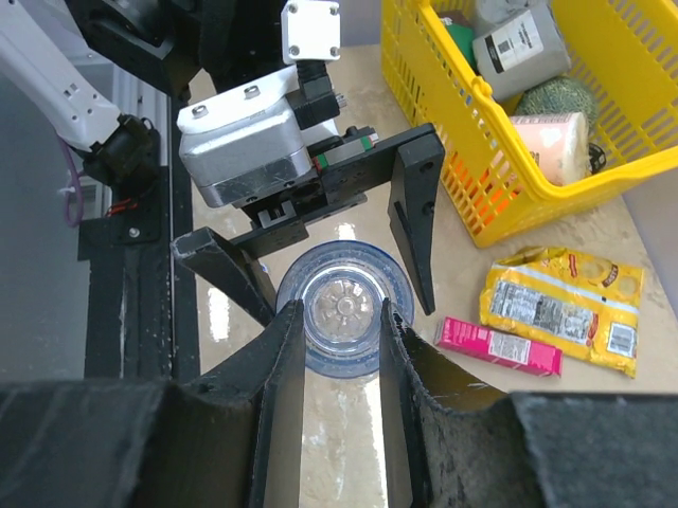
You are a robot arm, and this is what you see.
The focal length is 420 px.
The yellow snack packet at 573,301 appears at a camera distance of 23 inches.
